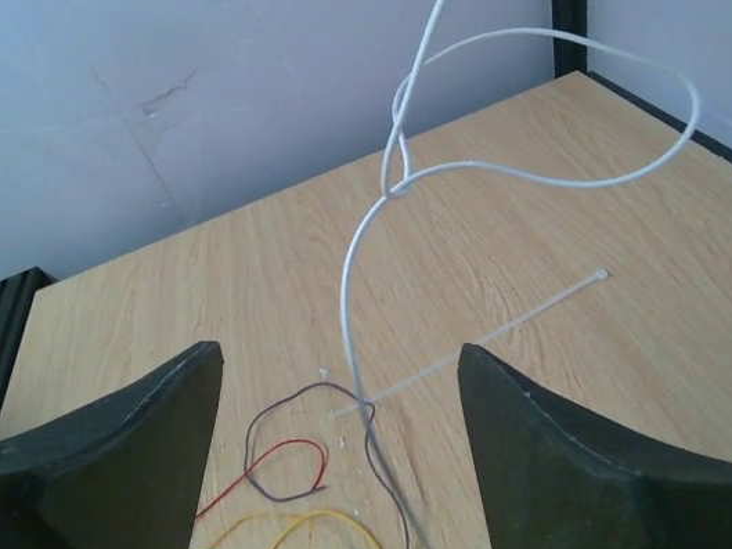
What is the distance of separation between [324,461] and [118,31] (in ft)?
1.567

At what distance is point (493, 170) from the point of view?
55.8cm

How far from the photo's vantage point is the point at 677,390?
342 mm

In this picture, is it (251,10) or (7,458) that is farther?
(251,10)

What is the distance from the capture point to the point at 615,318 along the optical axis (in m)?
0.393

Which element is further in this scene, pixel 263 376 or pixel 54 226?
pixel 54 226

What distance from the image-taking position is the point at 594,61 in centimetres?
67.8

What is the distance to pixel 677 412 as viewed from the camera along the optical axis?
33.2 cm

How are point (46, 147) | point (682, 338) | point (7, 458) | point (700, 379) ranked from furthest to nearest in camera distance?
point (46, 147) > point (682, 338) > point (700, 379) > point (7, 458)

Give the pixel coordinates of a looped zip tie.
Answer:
(395,188)

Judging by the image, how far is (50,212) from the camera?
648mm

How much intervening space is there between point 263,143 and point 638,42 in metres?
0.434

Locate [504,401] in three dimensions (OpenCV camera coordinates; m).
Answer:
(0.029, 0.027, 0.113)

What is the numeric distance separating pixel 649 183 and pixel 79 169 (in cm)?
60.5

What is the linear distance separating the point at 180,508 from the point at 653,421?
31.1cm

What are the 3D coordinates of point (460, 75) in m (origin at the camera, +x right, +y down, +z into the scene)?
(0.118, -0.248, 0.682)

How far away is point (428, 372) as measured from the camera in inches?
15.95

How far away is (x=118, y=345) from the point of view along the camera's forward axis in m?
0.528
